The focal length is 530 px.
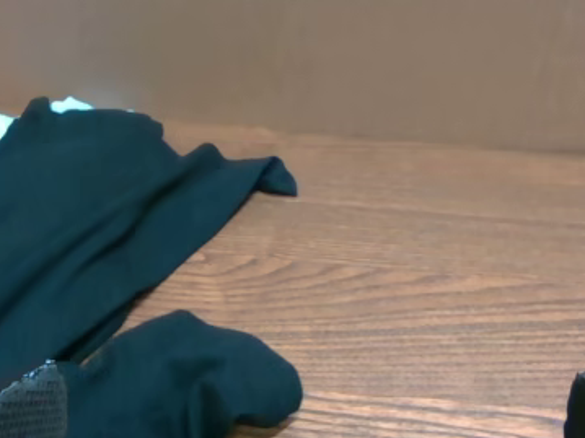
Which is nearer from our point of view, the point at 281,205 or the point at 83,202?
the point at 83,202

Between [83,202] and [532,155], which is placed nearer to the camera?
[83,202]

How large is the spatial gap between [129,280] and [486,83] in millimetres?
427

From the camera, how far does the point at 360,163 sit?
555 mm

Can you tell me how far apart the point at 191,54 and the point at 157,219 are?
0.762ft

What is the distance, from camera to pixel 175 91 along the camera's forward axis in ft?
1.968

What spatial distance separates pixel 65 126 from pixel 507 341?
44.0 cm

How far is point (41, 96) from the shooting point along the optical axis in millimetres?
566

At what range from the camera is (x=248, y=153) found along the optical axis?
55.9 centimetres

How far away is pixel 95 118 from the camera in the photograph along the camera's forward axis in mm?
542

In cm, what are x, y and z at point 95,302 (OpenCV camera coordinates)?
(-12.0, 5.1, 33.2)

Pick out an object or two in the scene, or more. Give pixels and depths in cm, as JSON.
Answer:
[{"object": "black sleeve", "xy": [204, 381], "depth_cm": 25.9}, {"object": "brown cardboard wall", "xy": [365, 21], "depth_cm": 53.5}]

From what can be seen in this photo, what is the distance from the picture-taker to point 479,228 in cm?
45.6

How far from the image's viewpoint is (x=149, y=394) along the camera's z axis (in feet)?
0.883

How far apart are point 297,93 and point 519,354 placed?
1.211 feet

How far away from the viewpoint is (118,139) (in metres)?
0.504

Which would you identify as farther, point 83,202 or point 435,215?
point 435,215

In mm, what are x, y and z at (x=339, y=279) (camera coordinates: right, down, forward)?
(35, 44, 388)
